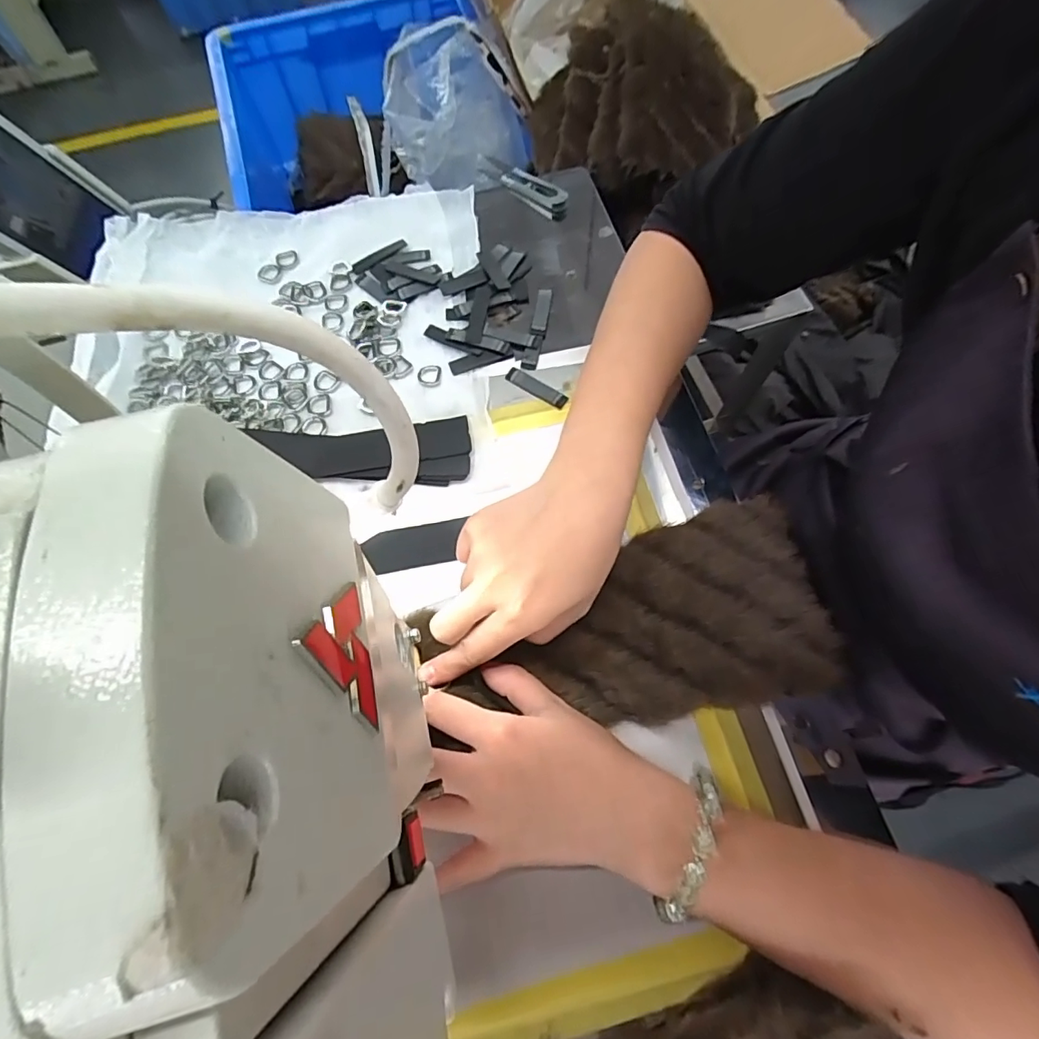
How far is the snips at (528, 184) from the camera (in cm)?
46.3
